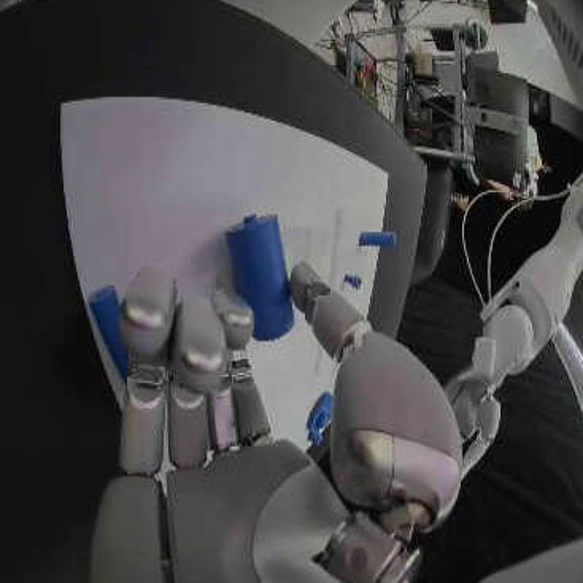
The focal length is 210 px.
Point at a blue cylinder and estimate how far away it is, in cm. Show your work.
Location: (256, 254)
Edge pixels: (236, 282), (286, 273)
Size in pixels = sqrt((286 - 236)**2 + (282 - 273)**2) = 51 px
Physical size ~ 3.1 cm
Distance = focal length * physical size / size in pixels = 210 * 3.1 / 51 = 12.8 cm
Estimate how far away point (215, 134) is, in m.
0.108
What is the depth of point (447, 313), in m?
1.856
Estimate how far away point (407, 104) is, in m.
0.835
